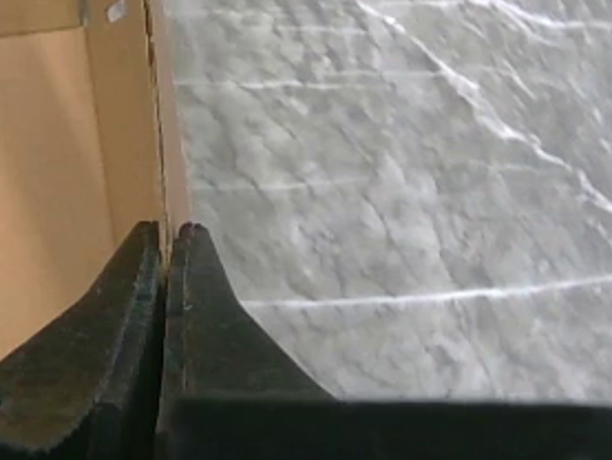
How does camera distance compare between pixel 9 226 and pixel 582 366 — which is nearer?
pixel 9 226

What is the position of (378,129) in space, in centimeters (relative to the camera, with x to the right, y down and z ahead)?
(2.5, -3.6, 30.8)

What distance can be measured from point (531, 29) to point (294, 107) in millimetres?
99

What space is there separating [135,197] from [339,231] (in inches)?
3.05

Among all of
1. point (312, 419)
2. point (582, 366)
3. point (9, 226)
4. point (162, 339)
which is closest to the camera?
point (312, 419)

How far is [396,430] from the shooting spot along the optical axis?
3.5cm

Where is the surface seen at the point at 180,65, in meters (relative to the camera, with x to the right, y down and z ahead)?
(-0.041, -0.054, 0.278)

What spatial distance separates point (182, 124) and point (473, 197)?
4.43 inches

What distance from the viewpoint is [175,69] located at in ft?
0.911

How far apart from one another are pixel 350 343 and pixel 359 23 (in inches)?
4.39

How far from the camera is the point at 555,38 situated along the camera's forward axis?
1.093 ft

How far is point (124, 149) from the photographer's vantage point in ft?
0.854

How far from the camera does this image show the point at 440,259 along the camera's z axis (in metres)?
0.323

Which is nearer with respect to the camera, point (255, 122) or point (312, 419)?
point (312, 419)

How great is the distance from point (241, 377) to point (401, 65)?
0.785ft

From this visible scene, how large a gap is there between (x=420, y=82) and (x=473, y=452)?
0.287 m

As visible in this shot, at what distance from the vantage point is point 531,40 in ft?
1.079

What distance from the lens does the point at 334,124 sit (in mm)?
302

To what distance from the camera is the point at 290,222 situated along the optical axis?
0.299m

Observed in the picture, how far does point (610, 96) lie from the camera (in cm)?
34.5

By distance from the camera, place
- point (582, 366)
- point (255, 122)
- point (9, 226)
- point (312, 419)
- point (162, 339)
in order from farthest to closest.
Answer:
point (582, 366) > point (255, 122) > point (9, 226) > point (162, 339) > point (312, 419)

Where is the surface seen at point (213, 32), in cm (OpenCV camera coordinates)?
(-3.1, -6.5, 28.1)
